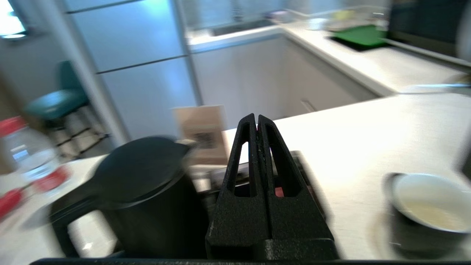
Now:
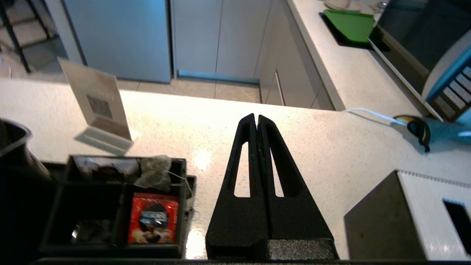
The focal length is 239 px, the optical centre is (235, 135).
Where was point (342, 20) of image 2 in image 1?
[351, 34]
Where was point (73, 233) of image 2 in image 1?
hidden
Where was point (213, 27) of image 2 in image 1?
[233, 84]
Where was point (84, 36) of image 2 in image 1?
[129, 127]
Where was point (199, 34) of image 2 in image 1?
[223, 94]
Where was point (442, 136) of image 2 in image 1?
out of view
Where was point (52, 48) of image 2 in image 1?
[101, 148]
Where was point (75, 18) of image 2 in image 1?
[120, 114]
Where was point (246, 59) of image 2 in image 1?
[270, 102]
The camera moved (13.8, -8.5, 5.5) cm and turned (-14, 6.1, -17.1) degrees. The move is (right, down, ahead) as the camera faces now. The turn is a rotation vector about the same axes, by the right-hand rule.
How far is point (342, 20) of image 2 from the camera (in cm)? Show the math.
Same point in image 1: (351, 34)
Lens distortion: small
Without the rotation = (351, 34) rotated by (14, -6.1, 17.1) degrees = (368, 5)
Shift in x = 368 - 342 = 26 px
Pixels from centre = 368 - 235 = 133 px
Depth = (focal length * move right - pixels from centre * move ahead) / shift = (239 * 13.8 - 133 * 5.5) / 26 = (3298.2 - 731.5) / 26 = 2566.7 / 26 = 98.7 cm
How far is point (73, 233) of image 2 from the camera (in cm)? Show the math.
Same point in image 1: hidden, so can't triangulate
Depth by eye ≈ 34.1 cm
